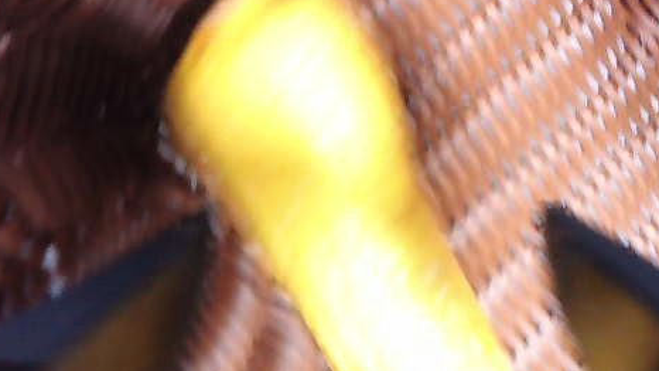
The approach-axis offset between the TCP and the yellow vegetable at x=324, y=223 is 67 mm.
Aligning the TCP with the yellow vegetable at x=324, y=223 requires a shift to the left.
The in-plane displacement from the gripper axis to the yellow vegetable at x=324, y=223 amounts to 18 mm left and 41 mm down.
